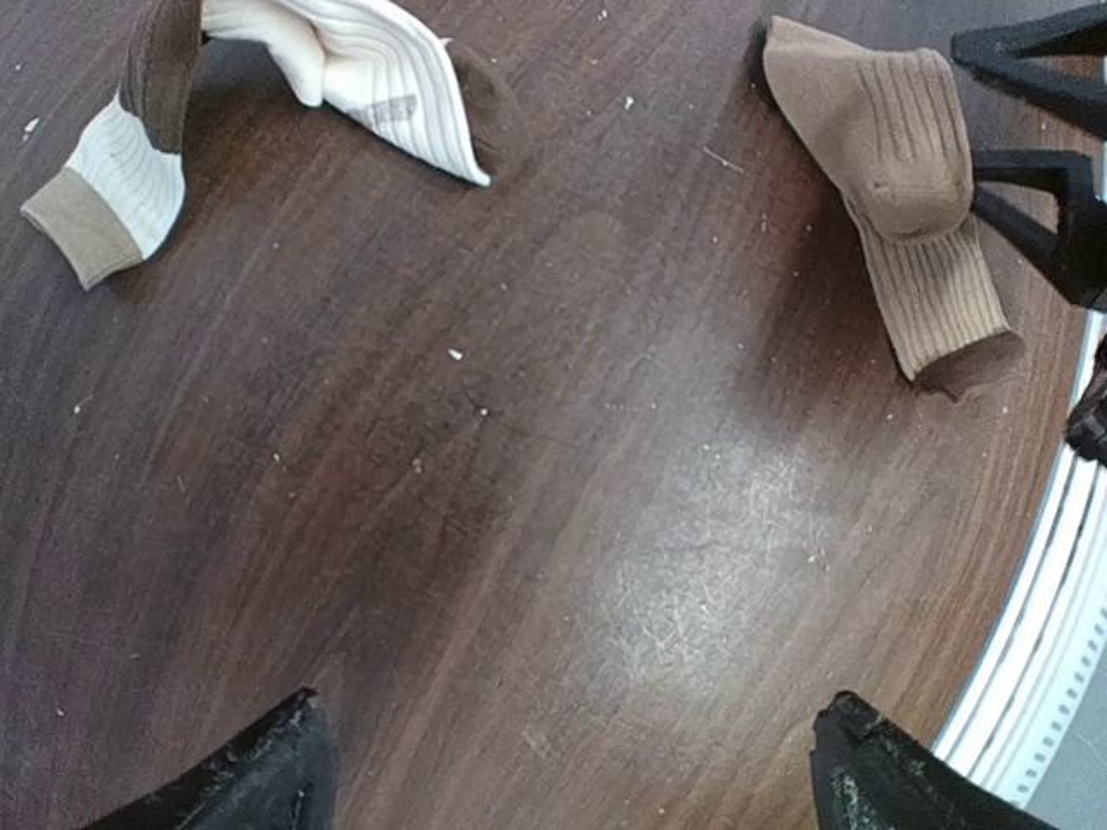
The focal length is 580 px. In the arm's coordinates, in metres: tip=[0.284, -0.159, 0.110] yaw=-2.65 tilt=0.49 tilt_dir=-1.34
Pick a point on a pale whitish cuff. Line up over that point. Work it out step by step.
Pale whitish cuff: pixel (113, 203)
Going straight down, the gripper lands at: (532, 598)
Offset right in the picture: about -0.167 m
Offset up in the picture: about 0.143 m
Picture right, in the arm's axes = (cos(yaw), sin(yaw)) = (cos(-2.65), sin(-2.65)) = (-0.882, -0.472)
Picture up, in the arm's axes = (-sin(yaw), cos(yaw)) = (0.472, -0.882)
Move = offset right * picture right + offset up * picture up = -0.167 * (-0.882, -0.472) + 0.143 * (0.472, -0.882) = (0.215, -0.047) m
New position = tip + move = (0.284, -0.159) + (0.215, -0.047) = (0.499, -0.206) m
Distance to move = sqrt(0.215^2 + (-0.047)^2) = 0.220 m
Lined up already (within 0.02 m)? 0.220 >= 0.02, so no
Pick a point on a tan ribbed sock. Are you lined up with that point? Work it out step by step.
Tan ribbed sock: pixel (877, 120)
Going straight down, the gripper lands at: (532, 598)
Offset right in the picture: about 0.123 m
Offset up in the picture: about 0.176 m
Picture right, in the arm's axes = (cos(yaw), sin(yaw)) = (cos(-2.65), sin(-2.65)) = (-0.882, -0.472)
Picture up, in the arm's axes = (-sin(yaw), cos(yaw)) = (0.472, -0.882)
Move = offset right * picture right + offset up * picture up = 0.123 * (-0.882, -0.472) + 0.176 * (0.472, -0.882) = (-0.025, -0.213) m
New position = tip + move = (0.284, -0.159) + (-0.025, -0.213) = (0.259, -0.372) m
Distance to move = sqrt((-0.025)^2 + (-0.213)^2) = 0.214 m
Lined up (within 0.02 m)? 0.214 >= 0.02, so no
